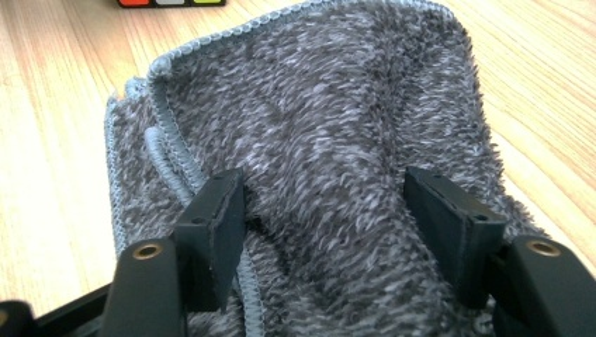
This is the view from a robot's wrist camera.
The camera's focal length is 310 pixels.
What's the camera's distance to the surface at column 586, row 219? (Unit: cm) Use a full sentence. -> From the viewpoint of this photo, the surface at column 586, row 219 is 11.3 centimeters away.
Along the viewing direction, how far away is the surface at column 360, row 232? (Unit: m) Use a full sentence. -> The distance from the camera to the surface at column 360, row 232 is 0.075 meters.
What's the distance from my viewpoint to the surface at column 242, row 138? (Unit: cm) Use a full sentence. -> The surface at column 242, row 138 is at a depth of 9.9 centimeters.
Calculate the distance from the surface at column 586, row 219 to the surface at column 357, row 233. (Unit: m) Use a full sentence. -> The segment joining the surface at column 586, row 219 and the surface at column 357, row 233 has a length of 0.100 meters.
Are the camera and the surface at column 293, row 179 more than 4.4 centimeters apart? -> Yep.
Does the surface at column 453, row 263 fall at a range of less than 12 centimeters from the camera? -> Yep.
